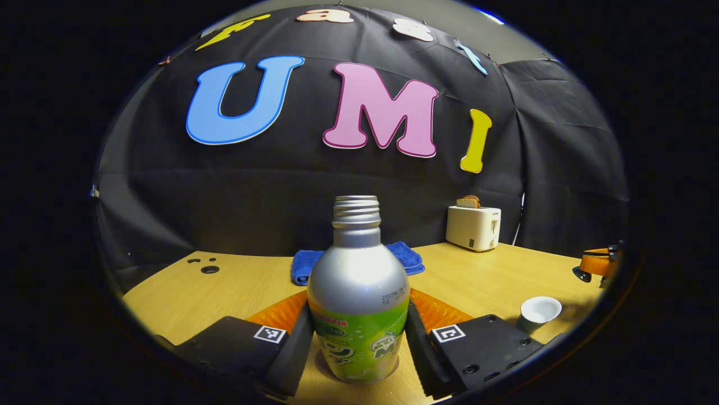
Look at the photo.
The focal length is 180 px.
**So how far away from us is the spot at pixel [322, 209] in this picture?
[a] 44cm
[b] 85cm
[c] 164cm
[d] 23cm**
a

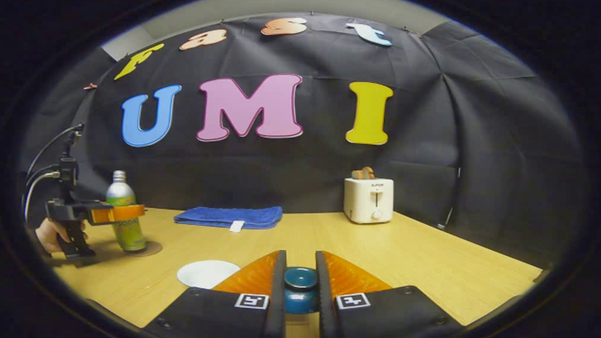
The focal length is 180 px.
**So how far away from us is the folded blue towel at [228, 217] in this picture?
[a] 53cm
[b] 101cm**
a

